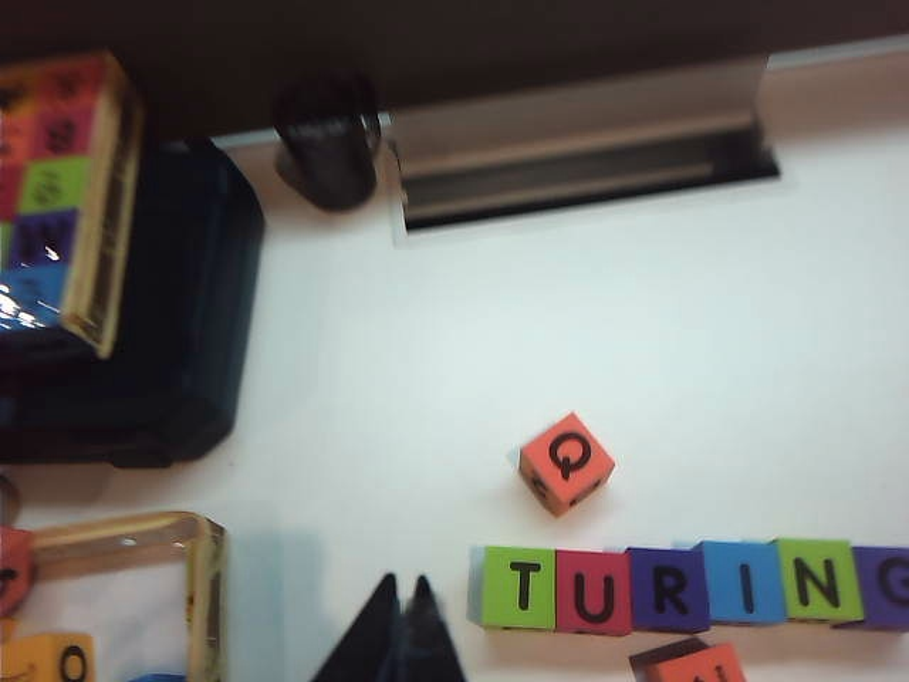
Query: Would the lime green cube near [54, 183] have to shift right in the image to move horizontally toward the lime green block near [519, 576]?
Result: yes
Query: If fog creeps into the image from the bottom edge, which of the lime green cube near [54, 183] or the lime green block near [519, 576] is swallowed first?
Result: the lime green block
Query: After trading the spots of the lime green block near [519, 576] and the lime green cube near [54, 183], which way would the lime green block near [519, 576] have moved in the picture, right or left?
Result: left
